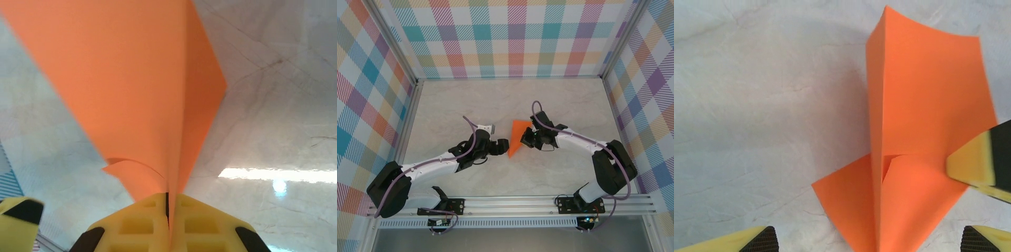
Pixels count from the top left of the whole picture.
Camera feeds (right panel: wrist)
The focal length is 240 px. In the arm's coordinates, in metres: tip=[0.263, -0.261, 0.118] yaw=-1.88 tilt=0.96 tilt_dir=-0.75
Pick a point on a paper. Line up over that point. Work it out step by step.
Paper: pixel (919, 116)
Where the gripper would land: (795, 241)
Offset right in the picture ≈ 0.065 m
Offset up in the picture ≈ 0.087 m
Picture right, in the arm's axes = (cos(yaw), sin(yaw)) = (cos(-1.88), sin(-1.88)) = (-0.304, -0.953)
Picture up, in the arm's axes = (-sin(yaw), cos(yaw)) = (0.953, -0.304)
Move = offset right * picture right + offset up * picture up = 0.065 * (-0.304, -0.953) + 0.087 * (0.953, -0.304) = (0.063, -0.088) m
Goal = tip + move = (0.263, -0.261) + (0.063, -0.088) = (0.326, -0.349) m
Length of the move = sqrt(0.063^2 + (-0.088)^2) = 0.108 m
Already lined up (within 0.02 m)? 0.108 >= 0.02, so no
